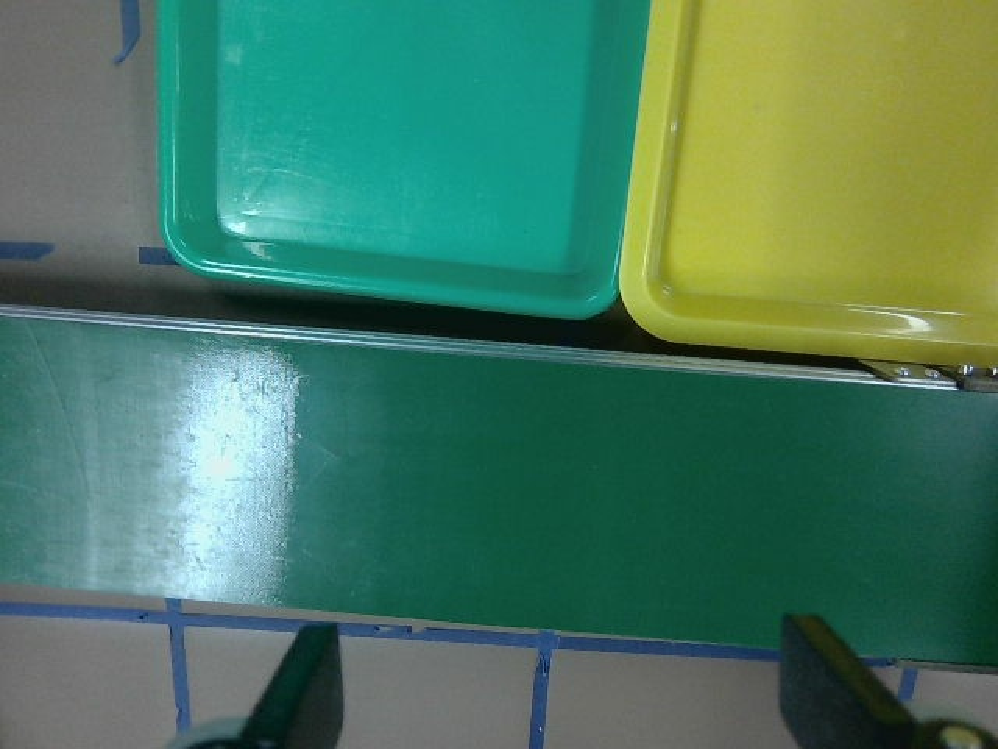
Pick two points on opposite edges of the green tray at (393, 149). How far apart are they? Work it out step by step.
Real size: about 24.4 cm
Opposite edges: (161, 159), (629, 159)
Size in pixels = 629 - 161 = 468 px
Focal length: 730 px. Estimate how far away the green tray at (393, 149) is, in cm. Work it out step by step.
Depth = focal length * real size / size in pixels = 730 * 24.4 / 468 = 38.1 cm
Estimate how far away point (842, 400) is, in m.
0.350
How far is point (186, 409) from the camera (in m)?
0.363
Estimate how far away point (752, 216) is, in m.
0.395
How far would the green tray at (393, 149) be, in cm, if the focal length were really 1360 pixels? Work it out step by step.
Depth = focal length * real size / size in pixels = 1360 * 24.4 / 468 = 70.9 cm
